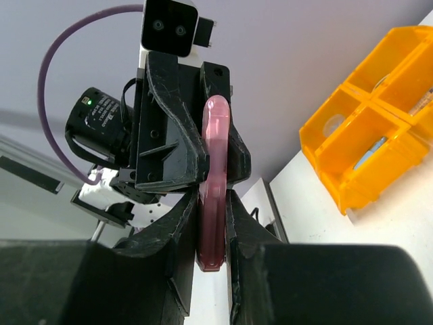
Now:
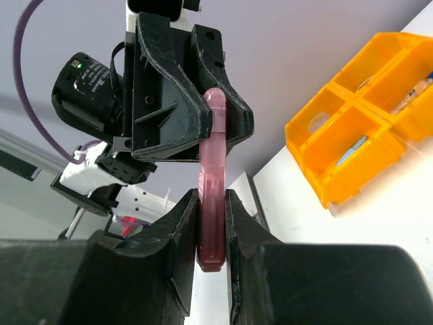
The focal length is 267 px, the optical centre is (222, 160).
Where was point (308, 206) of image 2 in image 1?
[326, 212]
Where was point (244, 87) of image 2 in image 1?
[256, 93]
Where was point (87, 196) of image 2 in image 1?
[105, 210]
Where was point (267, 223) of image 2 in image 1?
[285, 230]
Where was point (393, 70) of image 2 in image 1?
[410, 66]
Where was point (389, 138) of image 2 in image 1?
[408, 139]
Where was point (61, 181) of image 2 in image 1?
[80, 197]
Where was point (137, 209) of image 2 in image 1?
[151, 221]
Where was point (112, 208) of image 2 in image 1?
[128, 221]
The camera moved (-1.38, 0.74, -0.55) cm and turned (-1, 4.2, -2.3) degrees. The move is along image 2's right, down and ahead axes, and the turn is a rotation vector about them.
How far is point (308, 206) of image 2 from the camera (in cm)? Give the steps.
Same point in image 1: (326, 212)
Lens distortion: small
Corrected for the turn = (326, 212) rotated by (1, -4.2, 2.3) degrees = (302, 210)
Parallax in x = 302 − 308 = -6 px, too small to triangulate
Depth ≈ 57.2 cm
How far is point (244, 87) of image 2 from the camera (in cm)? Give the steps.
Same point in image 1: (256, 93)
Lens distortion: small
Corrected for the turn = (256, 93) rotated by (1, -4.2, 2.3) degrees = (239, 90)
Parallax in x = 239 − 244 = -5 px, too small to triangulate
Depth ≈ 71.7 cm
